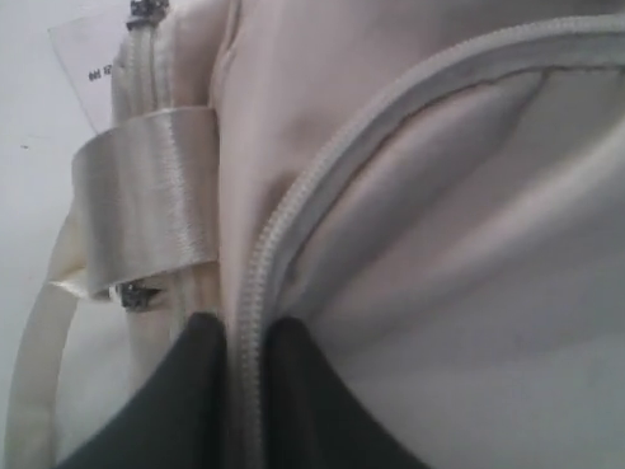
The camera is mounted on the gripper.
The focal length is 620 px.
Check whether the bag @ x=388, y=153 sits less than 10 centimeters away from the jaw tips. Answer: yes
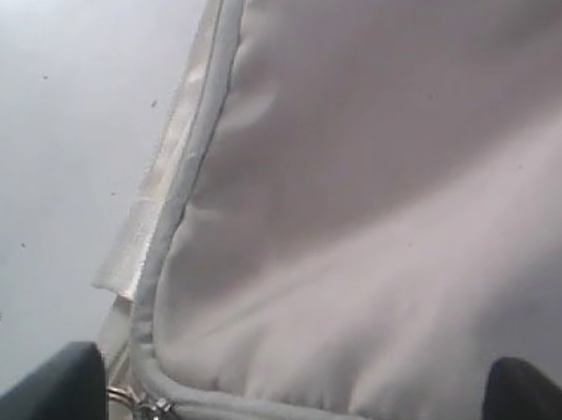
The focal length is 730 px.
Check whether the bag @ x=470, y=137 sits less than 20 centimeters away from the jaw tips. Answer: yes
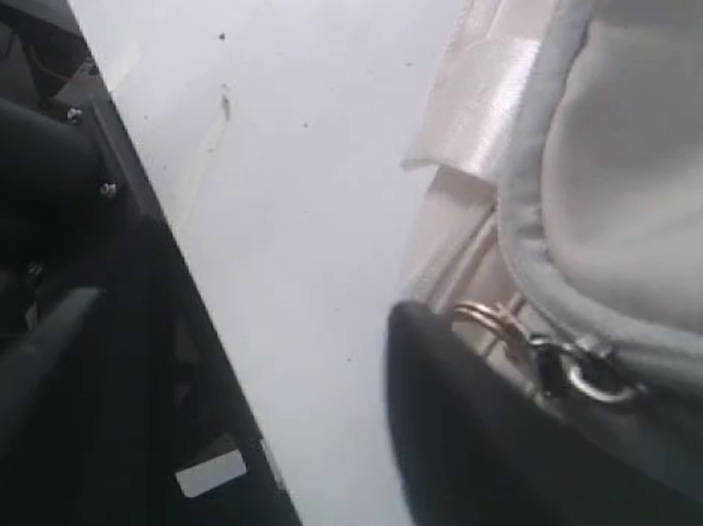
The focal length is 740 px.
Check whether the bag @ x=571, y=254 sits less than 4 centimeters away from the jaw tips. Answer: no
